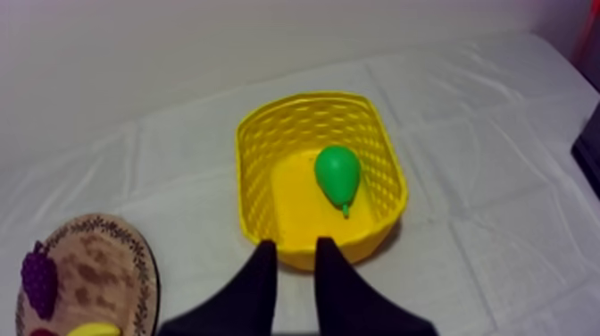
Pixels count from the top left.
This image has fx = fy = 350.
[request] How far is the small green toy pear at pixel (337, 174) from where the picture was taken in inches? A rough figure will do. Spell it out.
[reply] Seventeen inches.
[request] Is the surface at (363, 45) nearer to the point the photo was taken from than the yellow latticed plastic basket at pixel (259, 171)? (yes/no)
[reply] No.
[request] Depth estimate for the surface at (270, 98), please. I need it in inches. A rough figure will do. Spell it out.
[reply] Twenty-four inches.
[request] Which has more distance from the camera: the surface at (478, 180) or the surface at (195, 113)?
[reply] The surface at (195, 113).
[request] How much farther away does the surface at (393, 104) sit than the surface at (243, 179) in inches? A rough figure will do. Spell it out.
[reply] Six inches.
